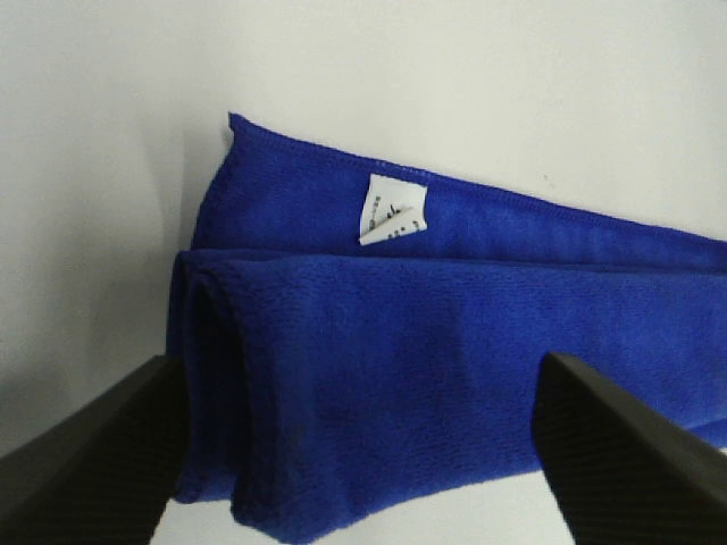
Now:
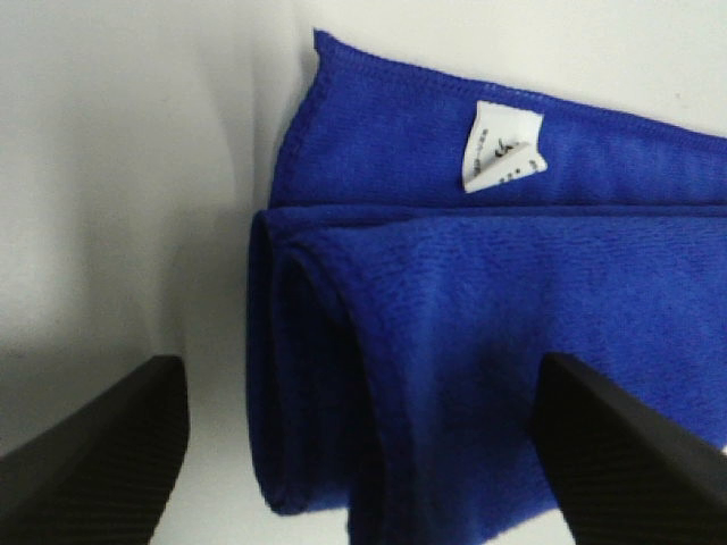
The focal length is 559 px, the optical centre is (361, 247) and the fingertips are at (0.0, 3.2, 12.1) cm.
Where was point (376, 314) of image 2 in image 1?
[256, 314]
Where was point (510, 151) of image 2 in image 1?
[398, 214]
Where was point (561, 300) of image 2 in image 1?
[425, 323]
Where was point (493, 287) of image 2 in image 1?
[363, 307]
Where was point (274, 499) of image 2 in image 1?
[176, 484]
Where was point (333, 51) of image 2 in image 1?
[245, 130]
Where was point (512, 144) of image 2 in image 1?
[401, 209]
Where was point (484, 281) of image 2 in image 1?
[355, 301]
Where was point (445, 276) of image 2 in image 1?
[321, 295]
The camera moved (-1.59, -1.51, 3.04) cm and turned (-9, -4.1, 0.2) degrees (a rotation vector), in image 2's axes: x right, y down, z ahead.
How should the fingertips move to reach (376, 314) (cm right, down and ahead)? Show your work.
In image 1: (256, 314)
Lens distortion: small
Corrected for the turn = (256, 314) rotated by (9, 4.1, -0.2) degrees = (298, 226)
Parallax in y = 226 - 314 = -88 px
Pixels from centre = 226 - 247 = -21 px
Depth = (focal length * move down - pixels from centre * move ahead) / parallax = (559 * (-1.51) - (-21) * 3.04) / (-88) = (-844.09 - (-63.84)) / (-88) = -780.25 / (-88) = 8.9 cm
Right of the camera = (x - centre x) * depth / focal length = (376 - 361) * 8.9 / 559 = 0.2 cm
Down from the camera = (y - centre y) * depth / focal length = (314 - 247) * 8.9 / 559 = 1.1 cm
From the fingertips = (right, down, depth) - fingertips = (0.2, 1.1, 8.9) - (0.0, 3.2, 12.1) = (0.2, -2.1, -3.2) cm
Would the fingertips close on that exact spot? no
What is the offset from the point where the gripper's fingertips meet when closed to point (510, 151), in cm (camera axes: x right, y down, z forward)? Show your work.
In image 1: (398, 214)
Lens distortion: small
Corrected for the turn = (398, 214) rotated by (9, 4.1, -0.2) degrees = (440, 123)
Parallax in x = 440 - 510 = -70 px
Pixels from centre = 440 - 361 = 79 px
Depth = (focal length * move right - pixels from centre * move ahead) / parallax = (559 * (-1.59) - 79 * 3.04) / (-70) = (-888.81 - 240.16) / (-70) = -1128.97 / (-70) = 16.1 cm
Right of the camera = (x - centre x) * depth / focal length = (510 - 361) * 16.1 / 559 = 4.3 cm
Down from the camera = (y - centre y) * depth / focal length = (151 - 247) * 16.1 / 559 = -2.8 cm
From the fingertips = (right, down, depth) - fingertips = (4.3, -2.8, 16.1) - (0.0, 3.2, 12.1) = (4.3, -6.0, 4.0) cm
Would the fingertips close on that exact spot? no
